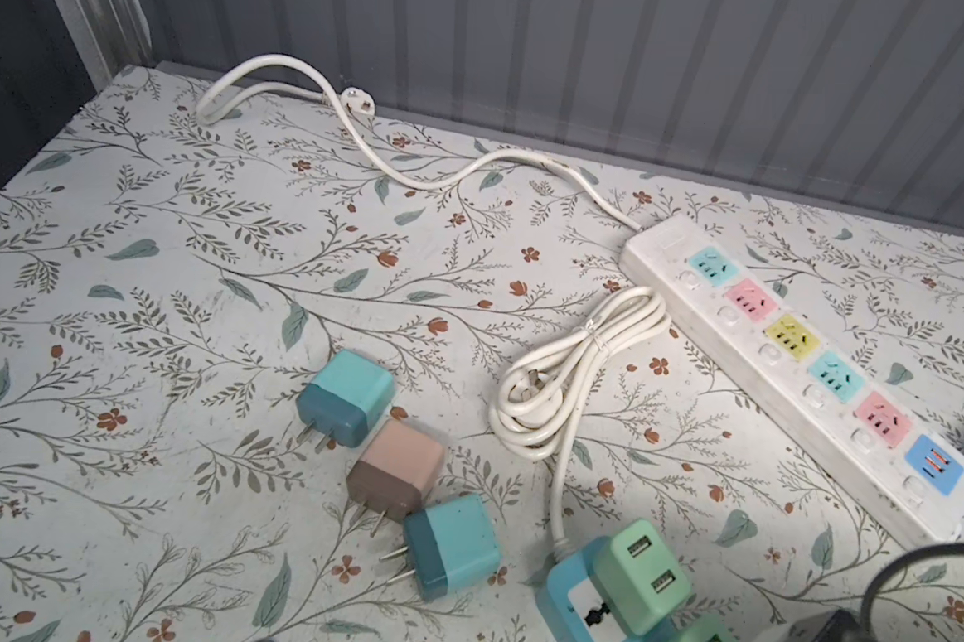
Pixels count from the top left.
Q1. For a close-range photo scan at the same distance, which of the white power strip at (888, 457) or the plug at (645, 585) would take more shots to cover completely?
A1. the white power strip

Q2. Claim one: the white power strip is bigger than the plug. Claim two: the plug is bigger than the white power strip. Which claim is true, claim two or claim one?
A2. claim one

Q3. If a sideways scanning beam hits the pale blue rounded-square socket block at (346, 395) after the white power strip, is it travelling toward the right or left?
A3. left

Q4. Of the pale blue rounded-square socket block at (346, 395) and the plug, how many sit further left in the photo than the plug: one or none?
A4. one

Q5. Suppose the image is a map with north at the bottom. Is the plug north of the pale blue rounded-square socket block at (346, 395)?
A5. yes

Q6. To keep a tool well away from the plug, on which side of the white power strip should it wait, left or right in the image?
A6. right

